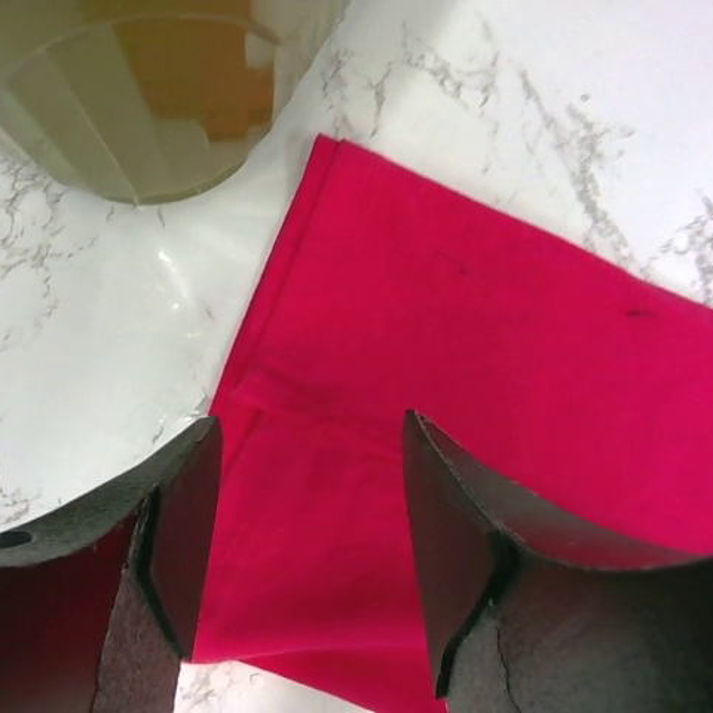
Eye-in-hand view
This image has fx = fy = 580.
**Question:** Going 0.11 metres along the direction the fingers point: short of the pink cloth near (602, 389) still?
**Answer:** Nope

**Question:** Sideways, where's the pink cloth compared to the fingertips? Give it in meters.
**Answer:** 0.124 metres right

